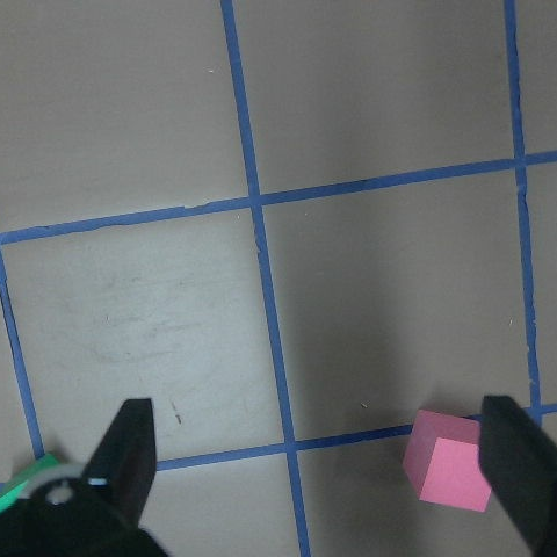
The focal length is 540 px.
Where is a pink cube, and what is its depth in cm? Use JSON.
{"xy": [442, 455], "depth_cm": 46.4}
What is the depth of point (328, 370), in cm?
50.8
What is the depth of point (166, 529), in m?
0.531
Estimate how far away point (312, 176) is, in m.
0.480
